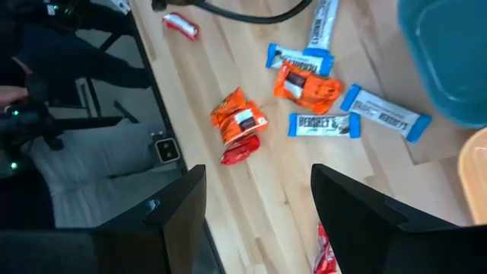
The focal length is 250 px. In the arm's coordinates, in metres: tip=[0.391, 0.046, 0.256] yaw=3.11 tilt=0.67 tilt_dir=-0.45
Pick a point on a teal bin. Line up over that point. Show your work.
Teal bin: at (444, 23)
Spot straight below the gripper: (368, 134)
Gap right in the picture ≈ 0.067 m
Gap up in the picture ≈ 0.122 m
Picture right, in the arm's axes = (cos(yaw), sin(yaw)) = (cos(3.11), sin(3.11)) = (-1.000, 0.032)
Picture up, in the arm's axes = (-sin(yaw), cos(yaw)) = (-0.032, -1.000)
Move = gap right · picture right + gap up · picture up = 0.067 · (-1.000, 0.032) + 0.122 · (-0.032, -1.000) = (-0.071, -0.120) m
Target = tip + move = (0.391, 0.046) + (-0.071, -0.120) = (0.320, -0.074) m
Distance to move = √((-0.071)² + (-0.120)²) = 0.139 m
Lined up before moving (within 0.02 m)? 0.139 ≥ 0.02, so no
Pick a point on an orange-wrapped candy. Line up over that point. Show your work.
Orange-wrapped candy: at (312, 90)
Spot straight below the gripper: (368, 134)
Gap right in the picture ≈ -0.067 m
Gap up in the picture ≈ 0.057 m
Picture right, in the arm's axes = (cos(yaw), sin(yaw)) = (cos(3.11), sin(3.11)) = (-1.000, 0.032)
Picture up, in the arm's axes = (-sin(yaw), cos(yaw)) = (-0.032, -1.000)
Move = gap right · picture right + gap up · picture up = -0.067 · (-1.000, 0.032) + 0.057 · (-0.032, -1.000) = (0.065, -0.059) m
Target = tip + move = (0.391, 0.046) + (0.065, -0.059) = (0.456, -0.013) m
Distance to move = √(0.065² + (-0.059)²) = 0.088 m
Lined up before moving (within 0.02 m)? 0.088 ≥ 0.02, so no
